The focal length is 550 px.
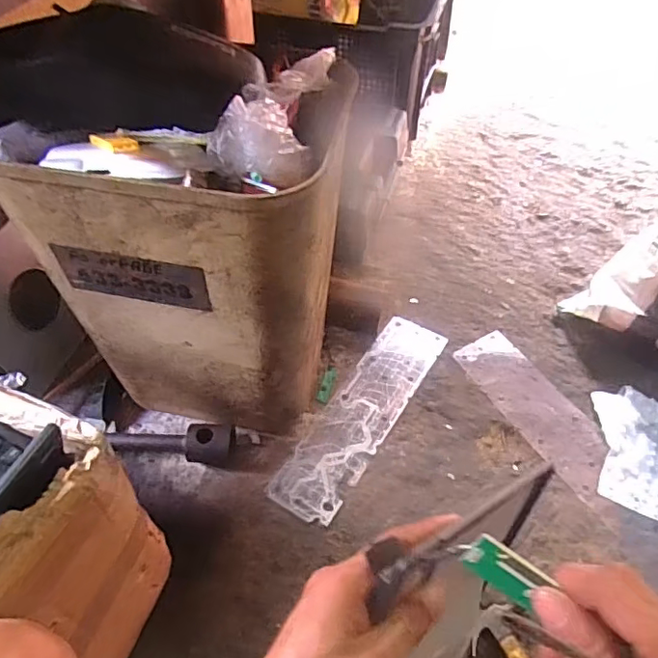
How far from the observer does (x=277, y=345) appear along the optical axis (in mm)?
689

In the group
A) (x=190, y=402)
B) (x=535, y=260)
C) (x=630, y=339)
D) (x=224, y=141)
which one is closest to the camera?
(x=224, y=141)

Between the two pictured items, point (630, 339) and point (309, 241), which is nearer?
point (309, 241)

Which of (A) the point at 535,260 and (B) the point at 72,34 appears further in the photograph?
(A) the point at 535,260

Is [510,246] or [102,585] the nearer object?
[102,585]

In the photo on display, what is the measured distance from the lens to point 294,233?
0.53 meters

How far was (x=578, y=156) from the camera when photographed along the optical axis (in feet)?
4.48

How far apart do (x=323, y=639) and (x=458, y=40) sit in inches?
74.16

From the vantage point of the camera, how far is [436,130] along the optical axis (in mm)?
1420

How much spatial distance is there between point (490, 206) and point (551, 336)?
14.24 inches

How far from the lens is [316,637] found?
0.927 ft

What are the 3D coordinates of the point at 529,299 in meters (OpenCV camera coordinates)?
(0.395, -0.058, 1.094)

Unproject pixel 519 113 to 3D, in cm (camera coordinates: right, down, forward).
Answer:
(50.4, -57.0, 146.4)

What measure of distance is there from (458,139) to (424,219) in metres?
0.32

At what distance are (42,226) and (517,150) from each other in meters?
1.16

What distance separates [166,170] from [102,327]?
0.29m

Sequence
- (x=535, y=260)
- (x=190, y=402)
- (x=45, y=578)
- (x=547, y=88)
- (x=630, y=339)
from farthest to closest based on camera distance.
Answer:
(x=547, y=88)
(x=535, y=260)
(x=630, y=339)
(x=190, y=402)
(x=45, y=578)

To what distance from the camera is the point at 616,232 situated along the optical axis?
122.1 cm

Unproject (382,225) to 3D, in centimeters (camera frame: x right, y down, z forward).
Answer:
(11.6, -22.6, 120.5)

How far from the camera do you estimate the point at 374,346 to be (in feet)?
3.30

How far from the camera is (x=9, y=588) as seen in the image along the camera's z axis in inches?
16.47

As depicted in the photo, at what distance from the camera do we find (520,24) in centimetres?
180.8

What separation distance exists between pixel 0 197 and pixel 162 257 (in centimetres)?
16.5
